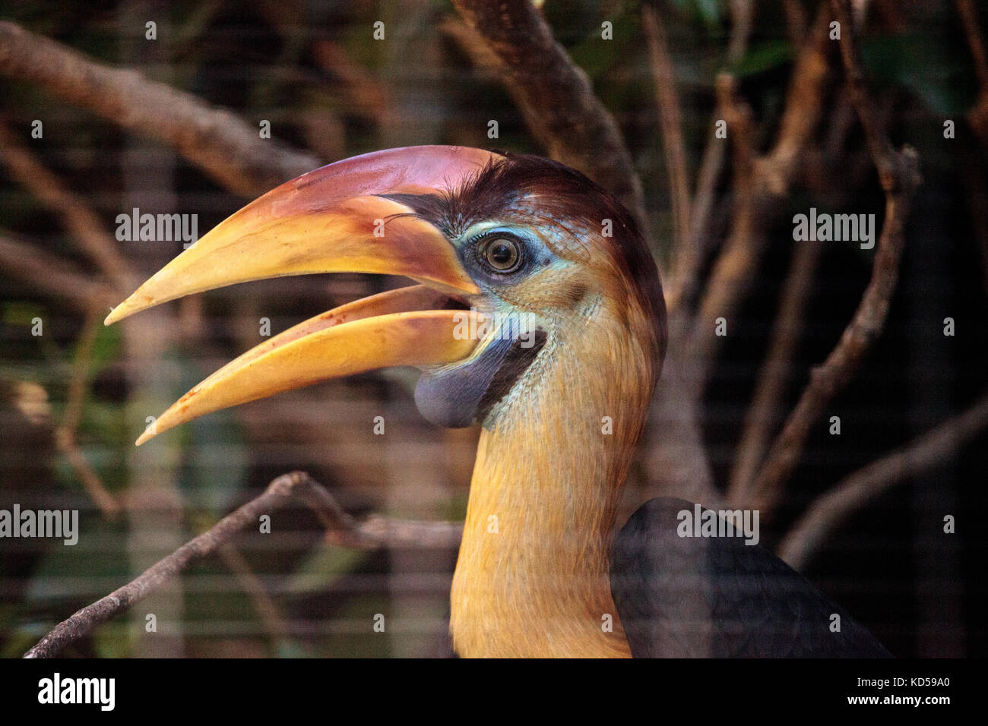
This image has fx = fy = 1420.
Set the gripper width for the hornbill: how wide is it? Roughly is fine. Roughly 213 mm.
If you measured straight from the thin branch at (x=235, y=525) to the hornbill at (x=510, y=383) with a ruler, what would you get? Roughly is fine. Roughly 134 mm.
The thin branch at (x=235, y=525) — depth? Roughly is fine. Roughly 593 mm.
